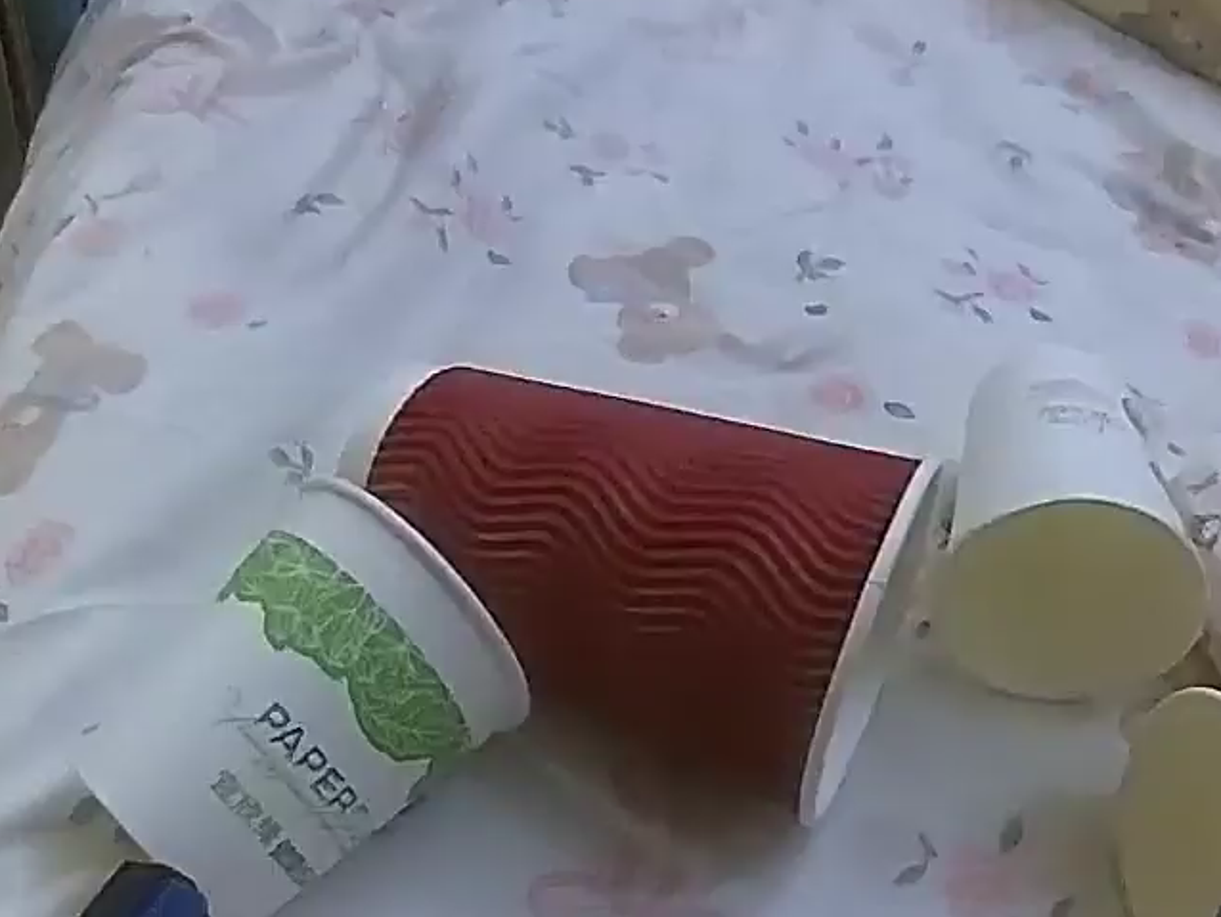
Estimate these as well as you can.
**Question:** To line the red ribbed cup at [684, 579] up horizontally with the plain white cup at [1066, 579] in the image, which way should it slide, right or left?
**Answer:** right

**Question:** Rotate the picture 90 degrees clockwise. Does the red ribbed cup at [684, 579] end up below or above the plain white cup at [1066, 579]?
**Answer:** above

